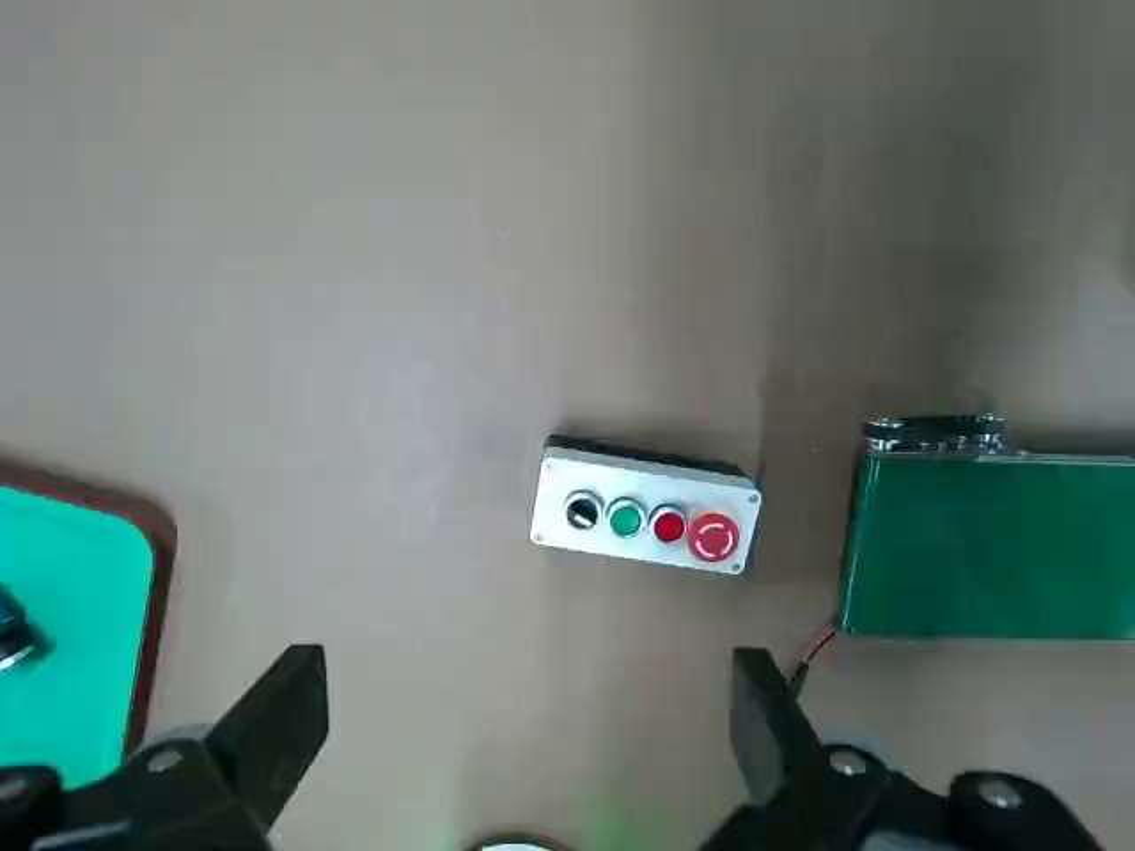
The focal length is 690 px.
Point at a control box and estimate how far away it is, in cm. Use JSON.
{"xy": [609, 500], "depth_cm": 52.4}
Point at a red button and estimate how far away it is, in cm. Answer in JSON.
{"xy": [715, 536], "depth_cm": 51.2}
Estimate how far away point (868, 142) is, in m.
0.526
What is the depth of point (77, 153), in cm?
52.0
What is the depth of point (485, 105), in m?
0.516
